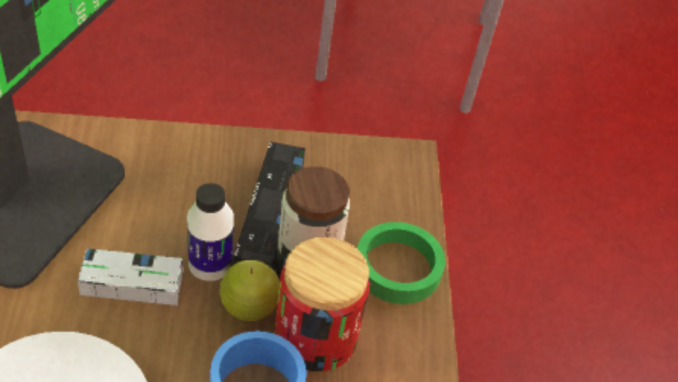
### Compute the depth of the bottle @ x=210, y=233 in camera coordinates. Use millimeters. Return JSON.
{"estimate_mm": 923}

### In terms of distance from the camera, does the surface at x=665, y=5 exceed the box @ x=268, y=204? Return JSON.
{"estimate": true}

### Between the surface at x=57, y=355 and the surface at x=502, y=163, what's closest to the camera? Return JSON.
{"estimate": "surface at x=57, y=355"}

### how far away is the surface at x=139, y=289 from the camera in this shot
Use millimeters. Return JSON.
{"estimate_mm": 936}

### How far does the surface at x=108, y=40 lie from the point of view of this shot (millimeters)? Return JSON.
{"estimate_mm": 2413}

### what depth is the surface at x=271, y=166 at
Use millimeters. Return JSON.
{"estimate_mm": 1059}

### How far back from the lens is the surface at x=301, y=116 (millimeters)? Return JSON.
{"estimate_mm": 2291}

